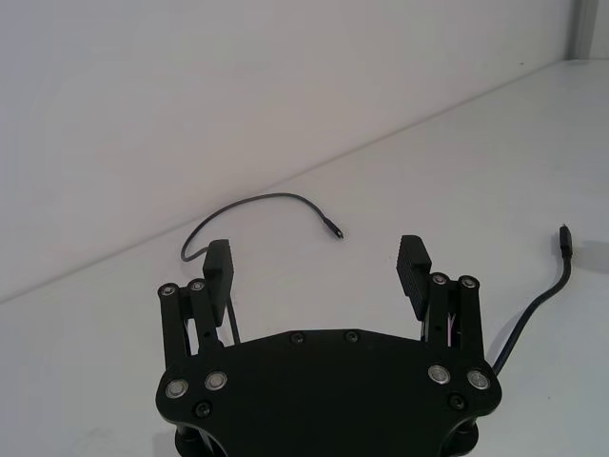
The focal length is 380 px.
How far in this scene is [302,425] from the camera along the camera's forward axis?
0.093m

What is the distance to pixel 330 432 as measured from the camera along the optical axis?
9.1 cm

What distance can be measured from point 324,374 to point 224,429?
3.0 centimetres

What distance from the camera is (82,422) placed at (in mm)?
332

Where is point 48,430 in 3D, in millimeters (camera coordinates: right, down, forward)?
(-229, 185, 330)

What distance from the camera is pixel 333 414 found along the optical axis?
3.74 inches

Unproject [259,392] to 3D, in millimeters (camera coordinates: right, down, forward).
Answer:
(-13, 46, 101)

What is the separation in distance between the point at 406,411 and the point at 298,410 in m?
0.028

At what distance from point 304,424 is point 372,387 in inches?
0.81

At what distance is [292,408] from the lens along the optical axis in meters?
0.097

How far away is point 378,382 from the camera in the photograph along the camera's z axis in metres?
0.102

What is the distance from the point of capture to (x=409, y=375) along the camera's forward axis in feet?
0.341

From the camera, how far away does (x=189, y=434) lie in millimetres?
101

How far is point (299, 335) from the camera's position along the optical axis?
0.118 meters

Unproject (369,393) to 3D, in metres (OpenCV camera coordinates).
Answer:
(0.017, 0.046, 0.100)

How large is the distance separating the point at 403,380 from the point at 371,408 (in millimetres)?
13
